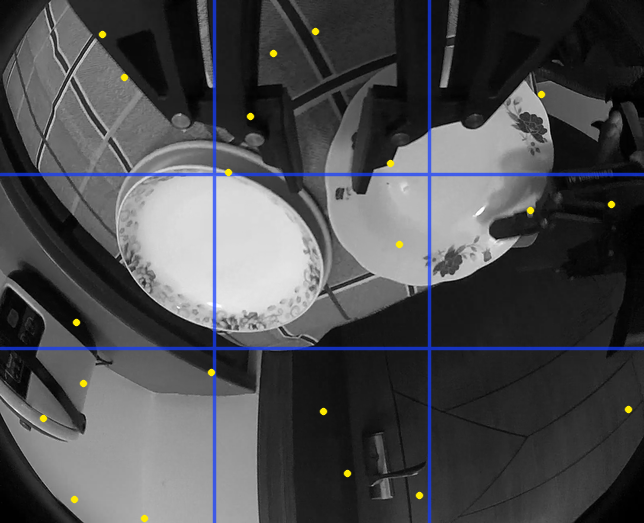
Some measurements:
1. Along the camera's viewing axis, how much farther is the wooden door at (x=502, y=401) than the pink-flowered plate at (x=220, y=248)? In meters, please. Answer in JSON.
{"estimate_m": 0.118}
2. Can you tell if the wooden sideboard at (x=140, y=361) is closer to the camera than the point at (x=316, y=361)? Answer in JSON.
{"estimate": true}
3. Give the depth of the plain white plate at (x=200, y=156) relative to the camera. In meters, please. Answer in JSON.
{"estimate_m": 0.122}
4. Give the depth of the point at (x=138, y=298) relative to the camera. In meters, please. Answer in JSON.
{"estimate_m": 0.220}
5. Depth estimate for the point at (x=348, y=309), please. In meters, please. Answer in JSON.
{"estimate_m": 0.233}
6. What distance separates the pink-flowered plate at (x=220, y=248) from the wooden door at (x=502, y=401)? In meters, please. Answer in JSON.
{"estimate_m": 0.485}
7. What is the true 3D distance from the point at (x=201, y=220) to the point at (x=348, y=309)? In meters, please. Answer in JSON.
{"estimate_m": 0.154}
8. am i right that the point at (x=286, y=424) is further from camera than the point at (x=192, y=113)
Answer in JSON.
{"estimate": true}
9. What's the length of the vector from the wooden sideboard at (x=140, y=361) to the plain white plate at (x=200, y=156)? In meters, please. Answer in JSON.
{"estimate_m": 0.343}
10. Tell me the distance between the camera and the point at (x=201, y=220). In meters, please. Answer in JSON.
{"estimate_m": 0.155}
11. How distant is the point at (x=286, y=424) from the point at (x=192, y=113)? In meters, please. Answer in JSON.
{"estimate_m": 0.344}
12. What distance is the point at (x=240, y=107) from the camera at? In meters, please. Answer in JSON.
{"estimate_m": 0.060}
